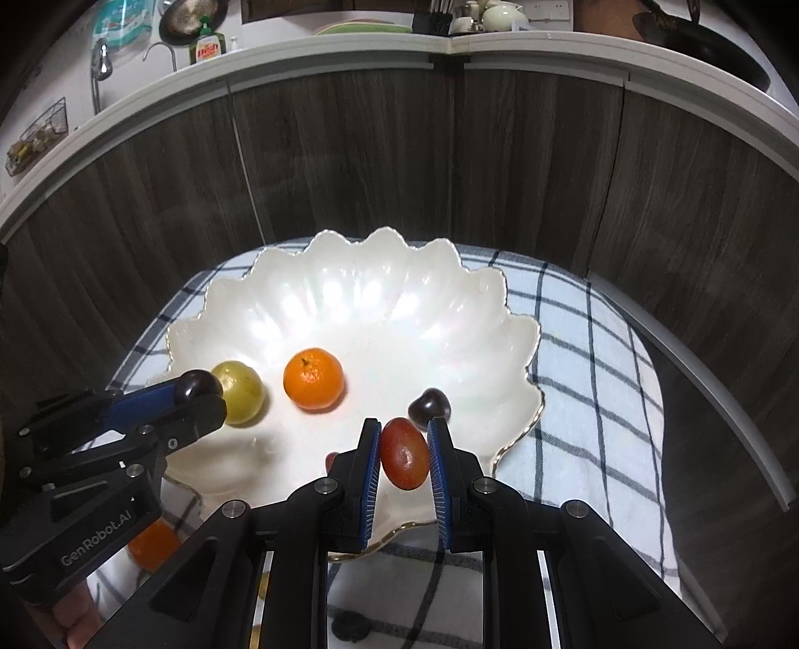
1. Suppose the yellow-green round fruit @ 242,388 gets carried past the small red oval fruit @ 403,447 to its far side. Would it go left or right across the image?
Right
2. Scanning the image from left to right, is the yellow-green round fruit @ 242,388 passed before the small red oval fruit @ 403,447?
Yes
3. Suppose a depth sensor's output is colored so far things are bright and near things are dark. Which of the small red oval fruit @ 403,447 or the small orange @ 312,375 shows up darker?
The small red oval fruit
